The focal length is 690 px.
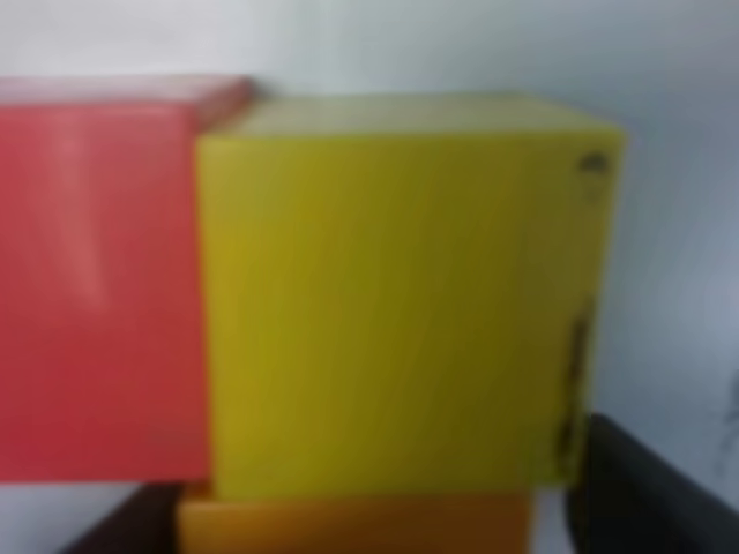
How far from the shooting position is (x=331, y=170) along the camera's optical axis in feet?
0.23

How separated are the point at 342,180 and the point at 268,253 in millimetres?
11

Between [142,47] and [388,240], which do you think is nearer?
[388,240]

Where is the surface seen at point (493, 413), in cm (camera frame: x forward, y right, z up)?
(8.1, 1.5, -1.5)

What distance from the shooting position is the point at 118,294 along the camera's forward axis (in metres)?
0.08

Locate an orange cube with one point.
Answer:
(352, 521)

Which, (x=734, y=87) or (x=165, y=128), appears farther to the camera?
(x=734, y=87)

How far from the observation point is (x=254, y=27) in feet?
0.33

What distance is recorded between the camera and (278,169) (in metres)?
0.07

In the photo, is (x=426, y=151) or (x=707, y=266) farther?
(x=707, y=266)

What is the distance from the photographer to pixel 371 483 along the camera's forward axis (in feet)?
0.28

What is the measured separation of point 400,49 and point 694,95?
0.04 m

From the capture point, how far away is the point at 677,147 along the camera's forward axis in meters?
0.11

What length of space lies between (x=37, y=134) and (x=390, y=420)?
0.05m

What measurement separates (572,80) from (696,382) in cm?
5.8

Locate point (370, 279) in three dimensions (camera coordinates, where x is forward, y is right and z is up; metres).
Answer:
(0.074, 0.000, 0.000)

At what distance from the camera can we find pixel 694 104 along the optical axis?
0.11m

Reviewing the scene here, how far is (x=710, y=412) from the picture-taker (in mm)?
125
